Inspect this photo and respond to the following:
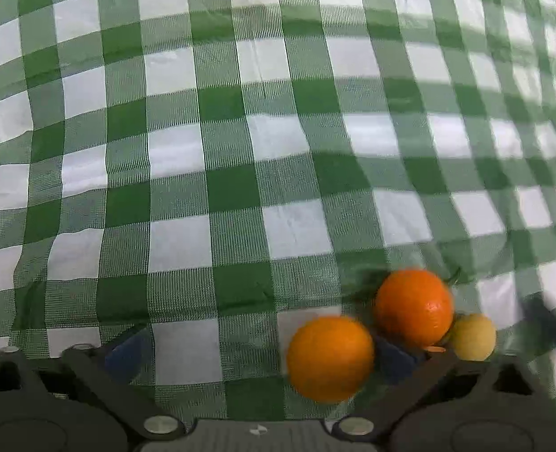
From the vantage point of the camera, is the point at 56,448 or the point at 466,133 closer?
the point at 56,448

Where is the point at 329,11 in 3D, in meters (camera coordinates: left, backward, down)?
(-0.037, -0.193, -0.149)

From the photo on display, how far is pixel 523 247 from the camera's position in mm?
176

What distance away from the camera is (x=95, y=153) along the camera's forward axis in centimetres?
18.3

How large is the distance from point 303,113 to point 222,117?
49 millimetres

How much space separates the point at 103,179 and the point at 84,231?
3.5 centimetres

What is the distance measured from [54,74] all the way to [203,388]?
219mm

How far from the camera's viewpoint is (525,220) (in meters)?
0.184

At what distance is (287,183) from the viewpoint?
180mm

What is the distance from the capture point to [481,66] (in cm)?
21.3

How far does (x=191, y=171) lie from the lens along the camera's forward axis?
182 millimetres

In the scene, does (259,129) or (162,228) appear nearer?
(162,228)

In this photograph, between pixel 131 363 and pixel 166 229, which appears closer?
pixel 131 363

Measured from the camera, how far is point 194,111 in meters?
0.191

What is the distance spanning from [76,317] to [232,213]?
0.099 meters

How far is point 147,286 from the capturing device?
6.05 inches

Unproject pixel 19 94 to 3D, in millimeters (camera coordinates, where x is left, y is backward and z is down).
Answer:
(179, -167, -97)
